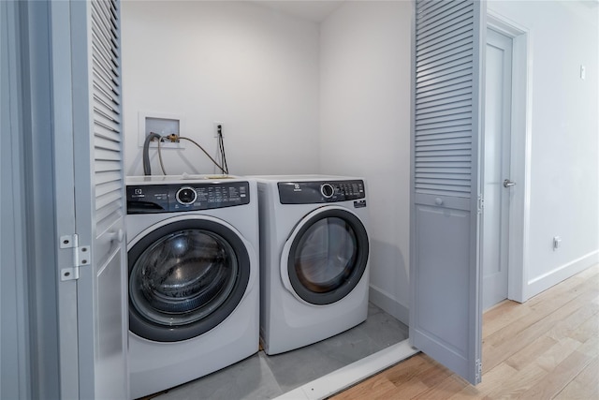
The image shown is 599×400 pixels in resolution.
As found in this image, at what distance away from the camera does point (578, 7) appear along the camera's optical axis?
2.39 m

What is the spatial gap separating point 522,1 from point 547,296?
7.09ft

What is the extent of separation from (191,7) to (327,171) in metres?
1.61

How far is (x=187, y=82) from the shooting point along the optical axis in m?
2.05

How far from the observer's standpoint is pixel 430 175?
1437mm

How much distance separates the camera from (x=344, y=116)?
7.72 ft

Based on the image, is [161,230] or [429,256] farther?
[429,256]

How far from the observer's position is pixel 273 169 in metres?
2.44

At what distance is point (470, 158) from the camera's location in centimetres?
124

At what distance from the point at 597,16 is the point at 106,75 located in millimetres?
3922

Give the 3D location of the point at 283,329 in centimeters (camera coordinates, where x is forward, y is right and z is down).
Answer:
(152, -9, 69)

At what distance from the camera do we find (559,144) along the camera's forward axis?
2.32 metres

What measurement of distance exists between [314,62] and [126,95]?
1.57 metres

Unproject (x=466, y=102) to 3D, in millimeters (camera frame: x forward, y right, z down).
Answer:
(1248, 733, -427)

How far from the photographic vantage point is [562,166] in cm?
238

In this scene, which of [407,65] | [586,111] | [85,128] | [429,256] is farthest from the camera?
[586,111]

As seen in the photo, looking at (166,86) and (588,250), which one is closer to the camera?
(166,86)

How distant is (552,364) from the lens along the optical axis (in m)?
1.44

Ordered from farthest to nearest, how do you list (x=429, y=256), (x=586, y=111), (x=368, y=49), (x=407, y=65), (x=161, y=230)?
(x=586, y=111)
(x=368, y=49)
(x=407, y=65)
(x=429, y=256)
(x=161, y=230)

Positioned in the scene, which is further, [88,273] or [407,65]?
[407,65]

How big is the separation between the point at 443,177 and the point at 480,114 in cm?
31

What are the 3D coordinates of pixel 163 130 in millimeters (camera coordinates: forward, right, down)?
(1996, -956, -486)

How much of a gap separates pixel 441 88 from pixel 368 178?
0.88 m
